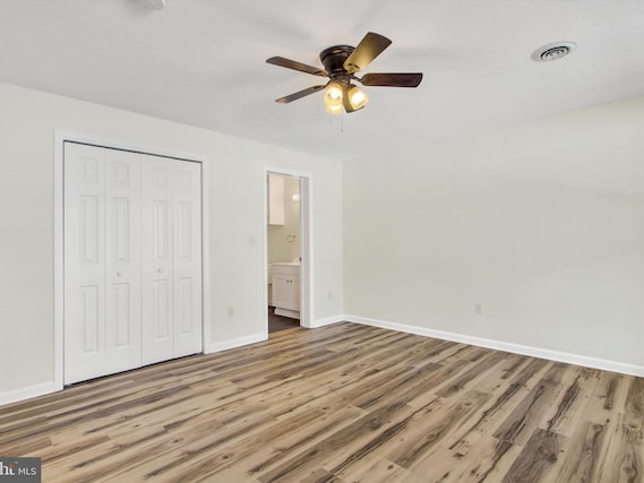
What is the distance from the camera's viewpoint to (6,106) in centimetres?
275

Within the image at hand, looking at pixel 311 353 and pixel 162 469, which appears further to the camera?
pixel 311 353

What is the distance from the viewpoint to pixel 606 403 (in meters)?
2.60

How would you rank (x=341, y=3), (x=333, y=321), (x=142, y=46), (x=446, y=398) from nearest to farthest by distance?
(x=341, y=3) < (x=142, y=46) < (x=446, y=398) < (x=333, y=321)

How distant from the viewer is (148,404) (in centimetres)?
269

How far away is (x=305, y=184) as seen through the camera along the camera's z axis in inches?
200

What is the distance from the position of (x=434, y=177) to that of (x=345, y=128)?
4.44 ft

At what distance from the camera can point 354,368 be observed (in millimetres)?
3390

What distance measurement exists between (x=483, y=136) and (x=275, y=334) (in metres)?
3.52

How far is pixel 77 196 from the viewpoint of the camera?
10.2ft

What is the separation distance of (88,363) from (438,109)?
12.9ft

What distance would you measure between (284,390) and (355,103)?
2.28 meters

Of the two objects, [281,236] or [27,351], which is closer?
[27,351]

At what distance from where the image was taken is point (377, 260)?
16.6 ft

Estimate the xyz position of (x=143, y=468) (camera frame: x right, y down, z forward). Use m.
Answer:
(-0.96, 1.23, 1.91)

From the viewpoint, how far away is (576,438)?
84.8 inches

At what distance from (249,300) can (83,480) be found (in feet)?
8.27

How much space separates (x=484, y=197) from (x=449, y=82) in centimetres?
168

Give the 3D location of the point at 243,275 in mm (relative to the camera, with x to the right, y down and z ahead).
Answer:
(-929, 404, 4223)

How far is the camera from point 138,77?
2.68 metres

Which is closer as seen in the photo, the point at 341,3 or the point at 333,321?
the point at 341,3

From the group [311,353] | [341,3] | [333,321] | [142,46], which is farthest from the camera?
[333,321]

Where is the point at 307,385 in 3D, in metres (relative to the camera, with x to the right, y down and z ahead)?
(-0.12, 1.22, 3.00)
